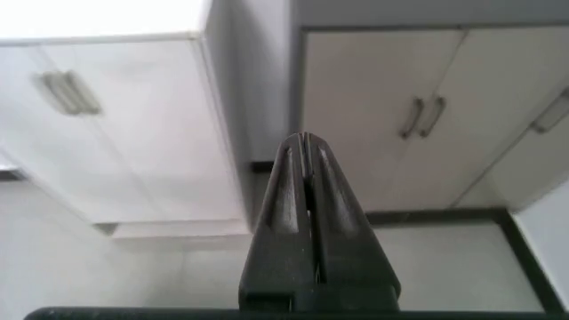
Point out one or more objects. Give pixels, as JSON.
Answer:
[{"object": "white cabinet", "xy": [98, 116]}]

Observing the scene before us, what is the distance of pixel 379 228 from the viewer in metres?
1.161
